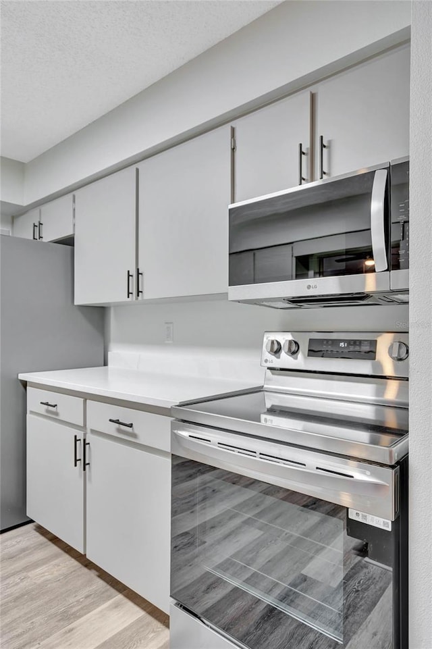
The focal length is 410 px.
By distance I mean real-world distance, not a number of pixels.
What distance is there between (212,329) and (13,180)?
79.9 inches

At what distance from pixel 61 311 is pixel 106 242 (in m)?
0.62

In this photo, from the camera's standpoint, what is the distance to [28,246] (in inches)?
100

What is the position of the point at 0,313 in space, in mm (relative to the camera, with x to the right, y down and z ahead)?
(-1262, -63, 2416)

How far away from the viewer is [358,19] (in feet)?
4.55

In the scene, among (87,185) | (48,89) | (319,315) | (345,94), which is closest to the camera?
(345,94)

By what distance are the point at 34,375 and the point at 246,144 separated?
1.72 metres

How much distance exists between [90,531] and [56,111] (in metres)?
2.27

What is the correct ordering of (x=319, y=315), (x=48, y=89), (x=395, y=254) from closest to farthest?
1. (x=395, y=254)
2. (x=319, y=315)
3. (x=48, y=89)

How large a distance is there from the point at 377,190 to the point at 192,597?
1442 mm

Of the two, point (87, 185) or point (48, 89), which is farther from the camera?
point (87, 185)

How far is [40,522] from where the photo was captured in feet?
7.68

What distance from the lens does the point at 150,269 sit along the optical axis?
2.13 metres

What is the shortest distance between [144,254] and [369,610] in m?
1.75

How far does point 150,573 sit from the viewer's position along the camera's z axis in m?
1.62

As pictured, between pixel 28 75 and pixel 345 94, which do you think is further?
pixel 28 75

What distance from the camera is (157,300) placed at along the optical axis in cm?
225

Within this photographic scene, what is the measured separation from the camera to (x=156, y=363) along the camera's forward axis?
250 centimetres

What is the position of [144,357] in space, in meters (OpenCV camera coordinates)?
(-0.45, 0.21, 2.60)

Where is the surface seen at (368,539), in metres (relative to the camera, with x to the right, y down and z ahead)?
(0.36, 0.51, 0.97)

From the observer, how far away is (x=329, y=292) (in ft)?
4.35

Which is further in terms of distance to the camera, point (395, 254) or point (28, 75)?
point (28, 75)

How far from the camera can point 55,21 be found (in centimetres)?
171
